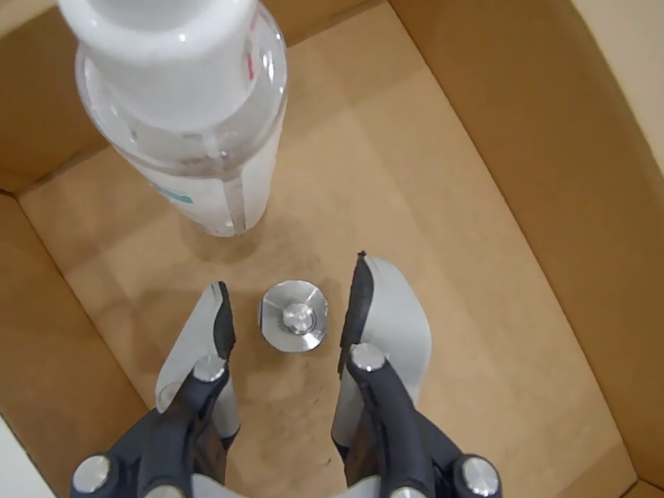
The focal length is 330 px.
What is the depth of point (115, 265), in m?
0.145
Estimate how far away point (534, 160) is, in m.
0.139
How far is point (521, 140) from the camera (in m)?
0.140
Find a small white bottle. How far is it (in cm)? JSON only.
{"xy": [182, 62], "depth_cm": 4.3}
